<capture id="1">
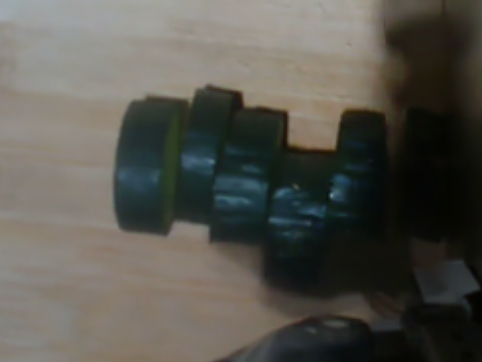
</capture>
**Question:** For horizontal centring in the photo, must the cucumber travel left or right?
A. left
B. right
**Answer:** B.

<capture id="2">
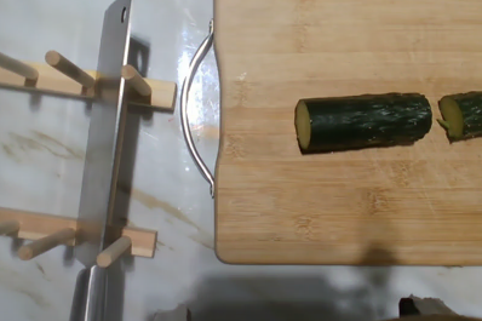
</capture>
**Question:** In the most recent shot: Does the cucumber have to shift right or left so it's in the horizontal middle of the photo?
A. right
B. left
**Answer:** B.

